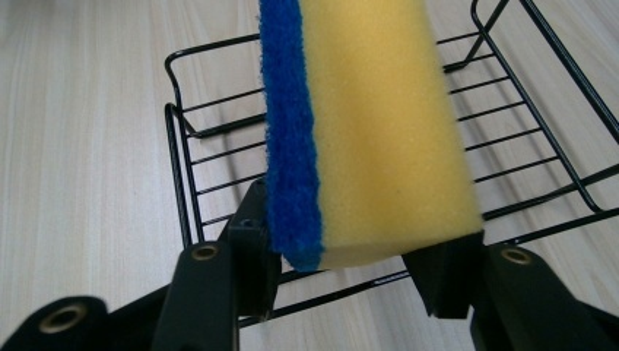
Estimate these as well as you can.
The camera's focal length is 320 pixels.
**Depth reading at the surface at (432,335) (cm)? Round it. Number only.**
17

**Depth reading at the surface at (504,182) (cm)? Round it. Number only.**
20

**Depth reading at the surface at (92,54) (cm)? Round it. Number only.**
25

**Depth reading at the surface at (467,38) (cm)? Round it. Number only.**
24

